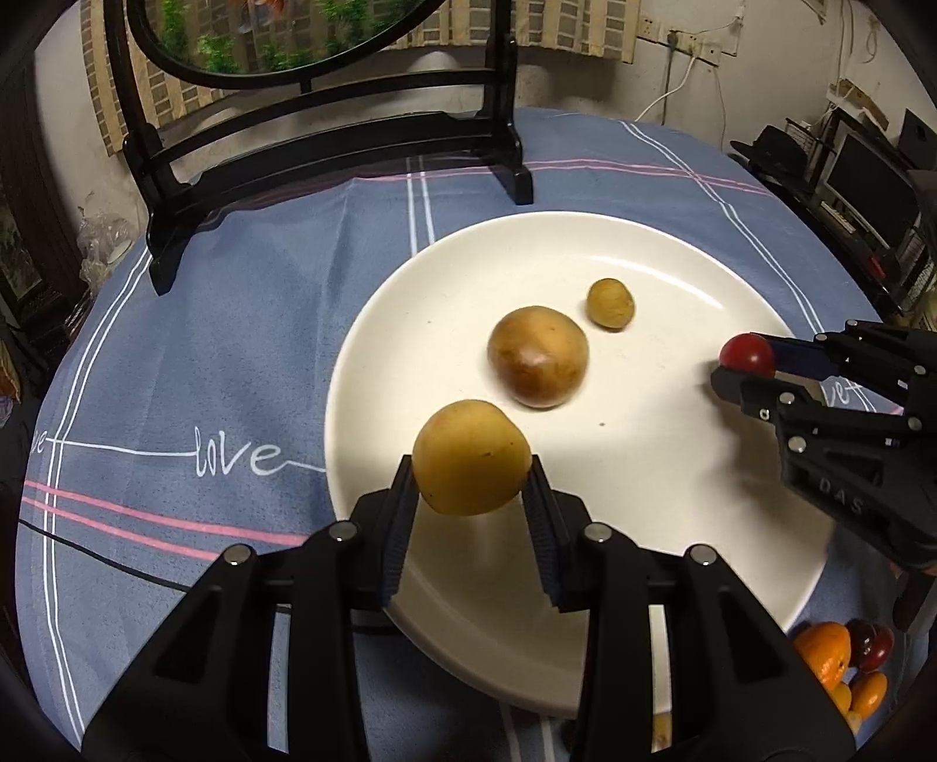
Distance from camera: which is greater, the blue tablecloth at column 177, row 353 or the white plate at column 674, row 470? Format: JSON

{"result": "blue tablecloth"}

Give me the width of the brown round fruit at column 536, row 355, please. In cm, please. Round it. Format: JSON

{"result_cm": 4}

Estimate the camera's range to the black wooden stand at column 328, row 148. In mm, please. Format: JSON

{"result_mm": 263}

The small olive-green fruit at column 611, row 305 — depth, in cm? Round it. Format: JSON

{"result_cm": 17}

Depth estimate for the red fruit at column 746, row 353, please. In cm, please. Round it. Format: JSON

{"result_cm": 14}

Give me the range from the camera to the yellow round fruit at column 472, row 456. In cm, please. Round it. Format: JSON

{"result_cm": 10}

